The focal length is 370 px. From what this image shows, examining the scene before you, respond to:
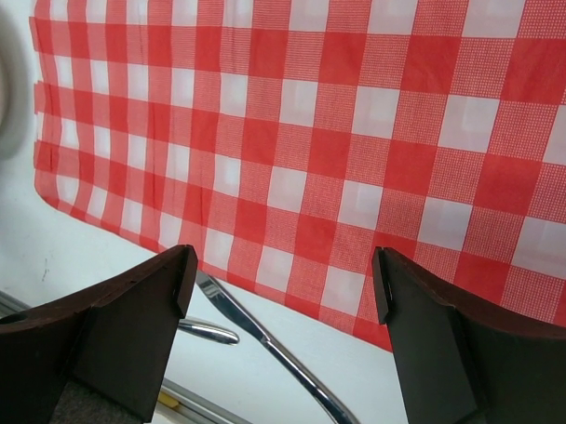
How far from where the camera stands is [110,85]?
1.168 ft

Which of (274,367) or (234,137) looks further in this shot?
(274,367)

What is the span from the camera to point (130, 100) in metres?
0.346

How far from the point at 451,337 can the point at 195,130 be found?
0.276 metres

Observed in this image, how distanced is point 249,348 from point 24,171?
0.370m

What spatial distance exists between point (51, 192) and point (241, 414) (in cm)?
32.6

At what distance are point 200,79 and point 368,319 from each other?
0.229m

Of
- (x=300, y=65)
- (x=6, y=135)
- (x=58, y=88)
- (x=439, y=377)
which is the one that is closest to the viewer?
(x=439, y=377)

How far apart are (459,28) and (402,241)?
0.135 metres

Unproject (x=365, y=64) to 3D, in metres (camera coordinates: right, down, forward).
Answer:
(0.054, -0.097, 0.235)

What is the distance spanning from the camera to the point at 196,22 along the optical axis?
0.289m

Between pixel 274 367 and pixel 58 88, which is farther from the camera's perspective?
pixel 58 88

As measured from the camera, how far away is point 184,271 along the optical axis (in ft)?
0.481

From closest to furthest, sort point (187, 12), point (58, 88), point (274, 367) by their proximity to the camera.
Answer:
1. point (187, 12)
2. point (274, 367)
3. point (58, 88)

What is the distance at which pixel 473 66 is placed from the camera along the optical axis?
206 mm

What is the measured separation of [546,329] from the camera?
0.223ft

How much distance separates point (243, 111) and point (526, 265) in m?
0.220

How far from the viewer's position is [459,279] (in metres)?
0.232

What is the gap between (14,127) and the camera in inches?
18.08

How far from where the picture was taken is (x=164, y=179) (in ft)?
1.119

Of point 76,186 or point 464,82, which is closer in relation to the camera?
point 464,82

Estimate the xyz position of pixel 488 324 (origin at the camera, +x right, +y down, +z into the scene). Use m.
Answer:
(0.040, 0.022, 0.070)

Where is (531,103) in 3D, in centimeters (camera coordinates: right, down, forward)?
(13.8, -6.0, 19.5)
